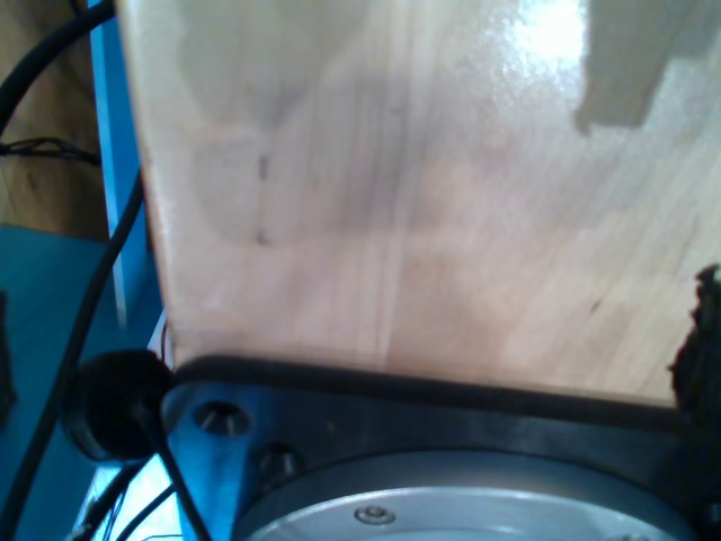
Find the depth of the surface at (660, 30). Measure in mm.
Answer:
88
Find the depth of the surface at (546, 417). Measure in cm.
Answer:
13.4
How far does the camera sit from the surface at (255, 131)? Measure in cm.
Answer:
10.2
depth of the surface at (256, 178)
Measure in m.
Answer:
0.107
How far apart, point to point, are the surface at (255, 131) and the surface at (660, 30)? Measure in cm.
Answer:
5.6
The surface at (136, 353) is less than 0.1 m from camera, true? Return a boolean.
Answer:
False
